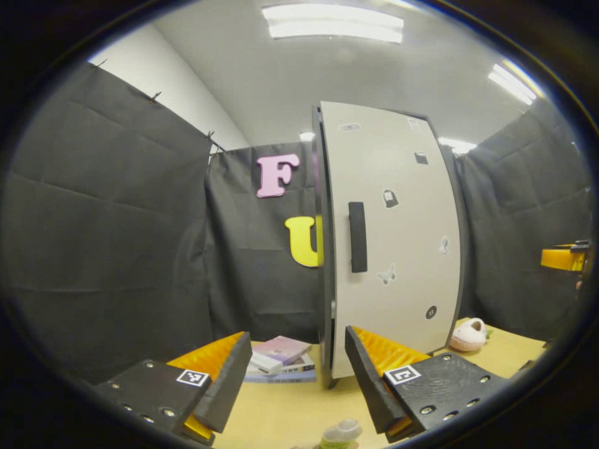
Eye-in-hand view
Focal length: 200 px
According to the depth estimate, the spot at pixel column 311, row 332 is 90 cm from the camera.
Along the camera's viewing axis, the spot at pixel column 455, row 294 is 40 cm out.
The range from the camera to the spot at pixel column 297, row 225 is 109 cm.
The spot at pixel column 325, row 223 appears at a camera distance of 43 cm.
